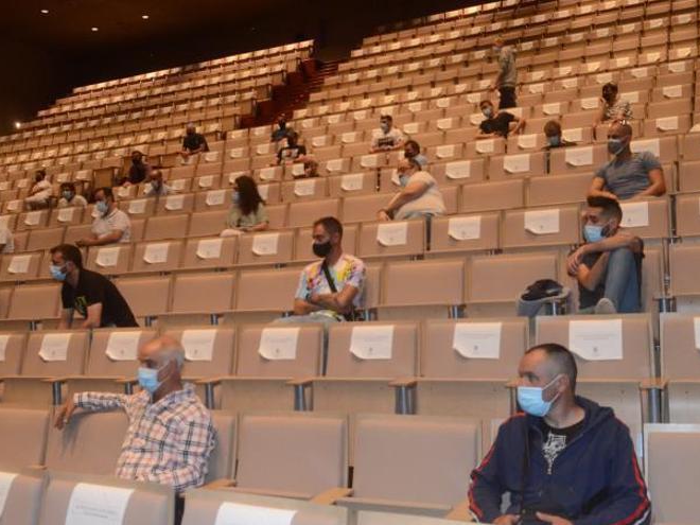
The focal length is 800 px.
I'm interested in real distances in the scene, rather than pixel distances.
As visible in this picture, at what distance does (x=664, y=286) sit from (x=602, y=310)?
69 cm

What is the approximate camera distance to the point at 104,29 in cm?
1691

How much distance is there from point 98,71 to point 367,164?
43.7ft

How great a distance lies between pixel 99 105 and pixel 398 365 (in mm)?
13372

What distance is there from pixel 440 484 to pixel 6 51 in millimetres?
17131

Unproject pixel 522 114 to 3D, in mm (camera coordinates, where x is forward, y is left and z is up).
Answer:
(7693, -1654, 1425)

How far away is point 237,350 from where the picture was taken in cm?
380

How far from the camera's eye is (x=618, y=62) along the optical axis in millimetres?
8734

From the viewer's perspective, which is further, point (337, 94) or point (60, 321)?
point (337, 94)

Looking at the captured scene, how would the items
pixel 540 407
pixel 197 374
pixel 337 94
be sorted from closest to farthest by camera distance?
pixel 540 407 → pixel 197 374 → pixel 337 94

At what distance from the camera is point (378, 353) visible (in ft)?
11.3

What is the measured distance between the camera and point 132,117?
539 inches

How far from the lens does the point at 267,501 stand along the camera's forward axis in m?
1.62

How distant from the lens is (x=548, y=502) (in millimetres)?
2002

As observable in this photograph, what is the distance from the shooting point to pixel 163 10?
1584cm

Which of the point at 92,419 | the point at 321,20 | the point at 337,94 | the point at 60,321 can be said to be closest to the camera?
the point at 92,419

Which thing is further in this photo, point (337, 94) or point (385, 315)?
point (337, 94)

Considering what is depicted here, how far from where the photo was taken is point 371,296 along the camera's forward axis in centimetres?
439

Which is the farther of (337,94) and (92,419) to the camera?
(337,94)

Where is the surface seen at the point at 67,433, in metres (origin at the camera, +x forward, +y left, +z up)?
(3.00, 1.06, -0.64)

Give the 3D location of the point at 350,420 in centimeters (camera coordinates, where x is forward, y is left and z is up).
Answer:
(299, 0, -59)

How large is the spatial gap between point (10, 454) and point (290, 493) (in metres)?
1.31

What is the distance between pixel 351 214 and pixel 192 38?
13370mm
